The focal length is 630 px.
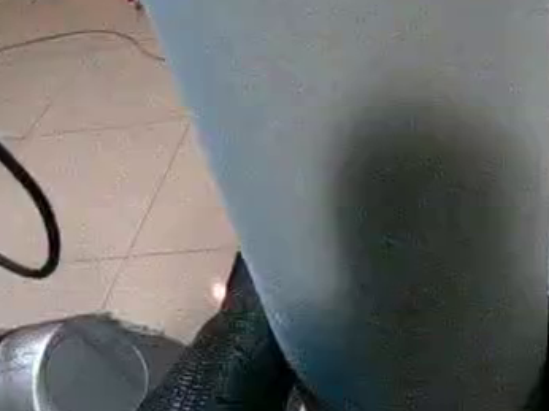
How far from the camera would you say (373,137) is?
61mm

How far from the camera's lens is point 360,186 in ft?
0.210

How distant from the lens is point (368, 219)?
6.6 cm

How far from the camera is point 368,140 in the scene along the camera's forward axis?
6.1cm

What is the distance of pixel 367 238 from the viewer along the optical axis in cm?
6.7

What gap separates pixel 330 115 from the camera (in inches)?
2.39

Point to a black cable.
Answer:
(26, 181)

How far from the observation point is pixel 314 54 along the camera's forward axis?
0.190 feet

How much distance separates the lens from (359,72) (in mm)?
58
